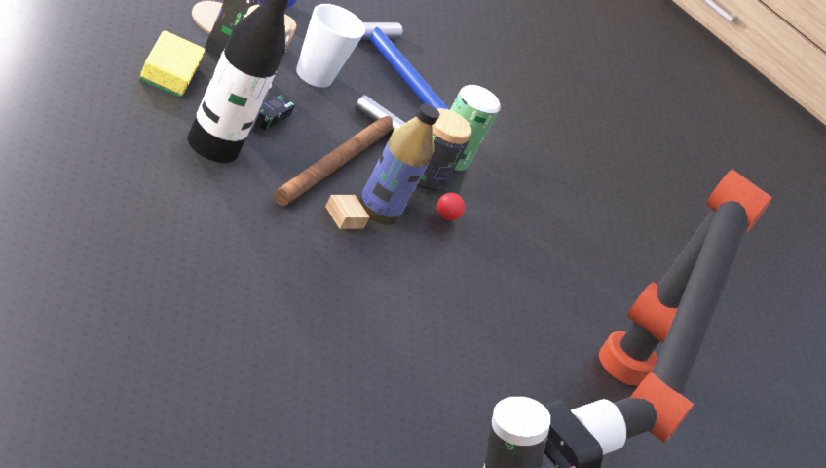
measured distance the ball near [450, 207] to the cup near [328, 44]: 0.3 meters
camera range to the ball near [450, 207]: 2.5 meters
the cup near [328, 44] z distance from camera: 2.6 meters
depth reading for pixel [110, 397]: 1.9 meters
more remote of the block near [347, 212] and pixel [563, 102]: pixel [563, 102]
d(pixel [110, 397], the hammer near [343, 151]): 0.7 meters
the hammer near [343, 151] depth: 2.5 meters
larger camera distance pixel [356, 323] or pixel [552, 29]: pixel [552, 29]
